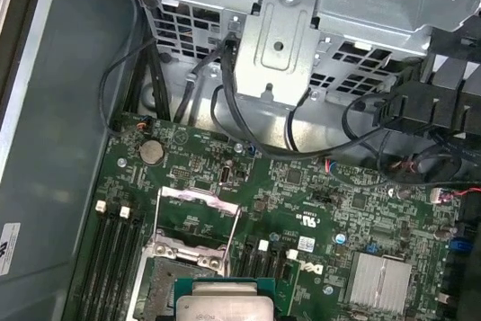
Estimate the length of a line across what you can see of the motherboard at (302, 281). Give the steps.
Physical span ≈ 30.3 cm
Edge pixels: (84, 233), (437, 311)
Span in the image = sqrt((437 - 84)^2 + (311 - 233)^2) = 362 px
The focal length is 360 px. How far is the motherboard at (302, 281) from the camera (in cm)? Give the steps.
Distance = focal length * physical span / span in the image = 360 * 30.3 / 362 = 30.1 cm
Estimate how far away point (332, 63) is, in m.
0.27
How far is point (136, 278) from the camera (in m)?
0.30
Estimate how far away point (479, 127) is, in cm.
22.9
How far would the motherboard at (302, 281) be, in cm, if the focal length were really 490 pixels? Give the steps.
Distance = focal length * physical span / span in the image = 490 * 30.3 / 362 = 41.0 cm
